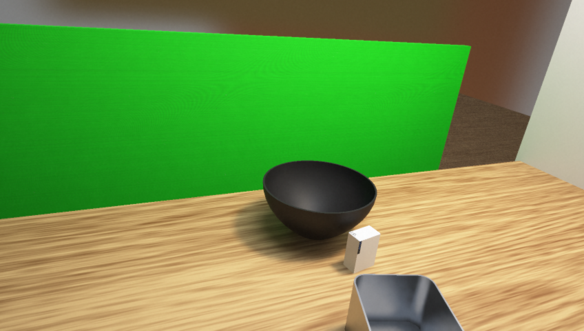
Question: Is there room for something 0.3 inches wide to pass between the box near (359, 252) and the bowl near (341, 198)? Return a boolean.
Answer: true

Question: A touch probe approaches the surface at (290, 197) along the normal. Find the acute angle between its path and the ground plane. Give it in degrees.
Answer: 41

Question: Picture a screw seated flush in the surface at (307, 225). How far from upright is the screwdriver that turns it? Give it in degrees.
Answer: 67

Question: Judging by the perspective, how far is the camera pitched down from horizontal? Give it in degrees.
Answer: 24

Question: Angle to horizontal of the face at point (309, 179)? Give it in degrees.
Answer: 62

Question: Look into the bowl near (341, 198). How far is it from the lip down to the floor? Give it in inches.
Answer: 3.0

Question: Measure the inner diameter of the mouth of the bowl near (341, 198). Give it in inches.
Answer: 6.5

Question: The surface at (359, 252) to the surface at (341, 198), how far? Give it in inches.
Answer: 5.8

